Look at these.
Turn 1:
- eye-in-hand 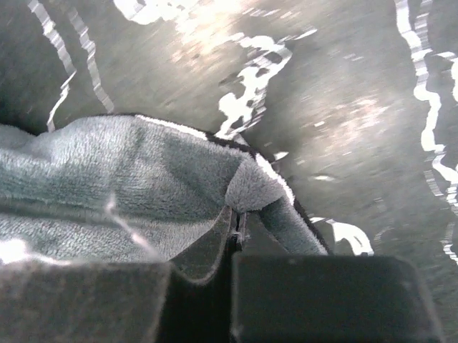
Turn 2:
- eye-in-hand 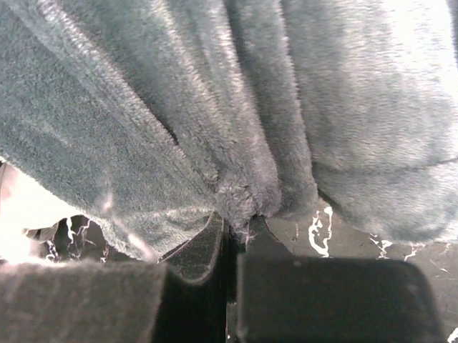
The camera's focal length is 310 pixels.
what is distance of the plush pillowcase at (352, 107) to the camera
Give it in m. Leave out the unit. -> 0.103
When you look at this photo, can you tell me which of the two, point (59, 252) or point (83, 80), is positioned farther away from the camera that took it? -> point (59, 252)
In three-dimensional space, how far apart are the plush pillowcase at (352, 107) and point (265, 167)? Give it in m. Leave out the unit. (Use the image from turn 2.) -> 0.039
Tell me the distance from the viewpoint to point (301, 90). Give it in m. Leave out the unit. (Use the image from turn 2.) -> 0.104
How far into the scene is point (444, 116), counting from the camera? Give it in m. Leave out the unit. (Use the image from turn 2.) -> 0.100
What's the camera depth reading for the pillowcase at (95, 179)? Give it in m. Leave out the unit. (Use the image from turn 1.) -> 0.143
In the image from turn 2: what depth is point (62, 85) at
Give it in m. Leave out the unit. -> 0.108
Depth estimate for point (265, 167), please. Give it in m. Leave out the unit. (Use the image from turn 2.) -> 0.120
